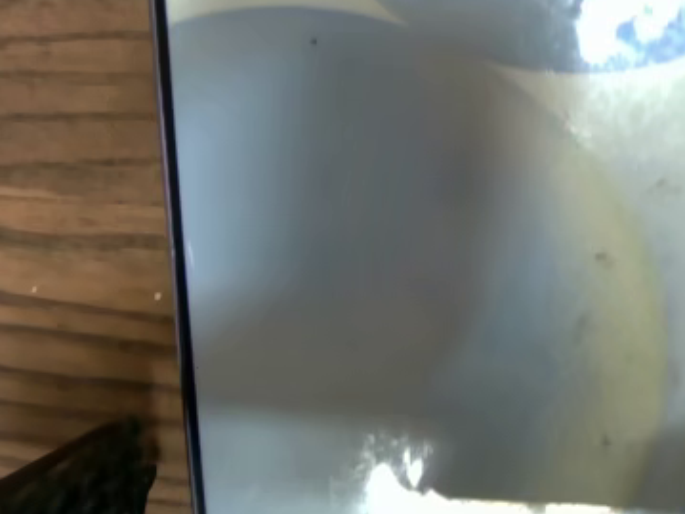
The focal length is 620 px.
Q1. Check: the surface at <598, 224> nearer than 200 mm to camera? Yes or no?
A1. yes

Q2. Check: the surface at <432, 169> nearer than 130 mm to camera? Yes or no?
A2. yes

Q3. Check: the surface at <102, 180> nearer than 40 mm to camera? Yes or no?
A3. no

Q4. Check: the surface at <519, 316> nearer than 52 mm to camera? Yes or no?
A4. no

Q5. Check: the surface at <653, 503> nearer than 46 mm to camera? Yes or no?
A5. no

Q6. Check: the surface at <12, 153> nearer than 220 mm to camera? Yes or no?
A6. yes

